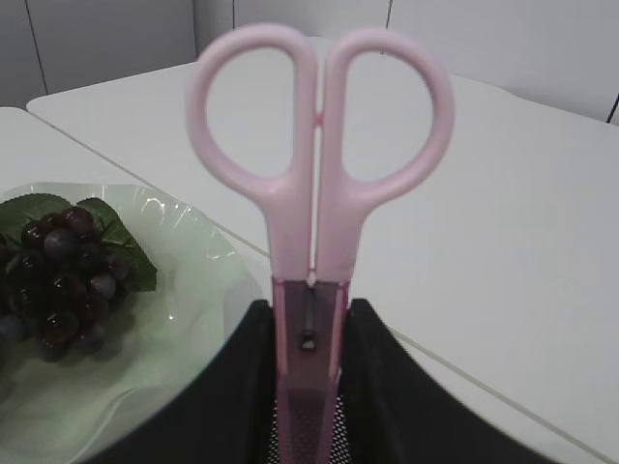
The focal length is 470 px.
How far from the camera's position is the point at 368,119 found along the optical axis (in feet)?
2.081

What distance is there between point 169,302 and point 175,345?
3.9cm

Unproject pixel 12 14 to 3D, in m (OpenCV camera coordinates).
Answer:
(-0.534, -0.357, 0.853)

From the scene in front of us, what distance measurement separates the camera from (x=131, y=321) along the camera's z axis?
31.2cm

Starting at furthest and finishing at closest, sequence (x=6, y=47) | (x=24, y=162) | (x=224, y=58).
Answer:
1. (x=6, y=47)
2. (x=24, y=162)
3. (x=224, y=58)

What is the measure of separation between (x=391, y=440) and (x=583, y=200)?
51.2 cm

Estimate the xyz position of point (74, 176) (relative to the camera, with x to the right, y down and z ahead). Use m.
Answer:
(-0.227, -0.036, 0.460)

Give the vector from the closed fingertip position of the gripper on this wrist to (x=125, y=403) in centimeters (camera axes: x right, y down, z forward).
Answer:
(-7.7, 5.5, 8.0)

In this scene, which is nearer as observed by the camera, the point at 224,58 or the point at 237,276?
the point at 224,58

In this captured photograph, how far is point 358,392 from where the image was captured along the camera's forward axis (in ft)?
0.310

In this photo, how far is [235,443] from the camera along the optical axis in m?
0.065

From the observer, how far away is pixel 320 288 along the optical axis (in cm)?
10.3

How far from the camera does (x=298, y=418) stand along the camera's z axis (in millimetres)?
115

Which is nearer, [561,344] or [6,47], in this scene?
[561,344]

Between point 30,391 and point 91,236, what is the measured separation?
9.3 cm

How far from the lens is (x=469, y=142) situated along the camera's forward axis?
59.7 centimetres

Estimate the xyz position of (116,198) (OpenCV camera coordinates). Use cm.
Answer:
(-14.0, -1.1, 34.3)

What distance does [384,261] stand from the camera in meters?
0.387

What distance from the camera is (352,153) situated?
546 mm

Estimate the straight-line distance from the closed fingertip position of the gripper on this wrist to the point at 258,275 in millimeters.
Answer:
247

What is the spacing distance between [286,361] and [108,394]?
0.674ft

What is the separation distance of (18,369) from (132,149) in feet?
0.950

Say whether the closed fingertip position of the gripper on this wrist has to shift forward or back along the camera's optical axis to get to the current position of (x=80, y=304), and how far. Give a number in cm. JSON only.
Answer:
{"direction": "forward", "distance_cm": 14.3}

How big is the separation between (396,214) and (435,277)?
90 millimetres

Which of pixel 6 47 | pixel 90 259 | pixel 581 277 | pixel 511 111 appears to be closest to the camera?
pixel 90 259

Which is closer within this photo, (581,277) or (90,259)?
(90,259)

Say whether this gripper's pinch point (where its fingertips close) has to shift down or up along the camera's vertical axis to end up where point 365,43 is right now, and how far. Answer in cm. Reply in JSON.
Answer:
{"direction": "up", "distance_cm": 5.7}
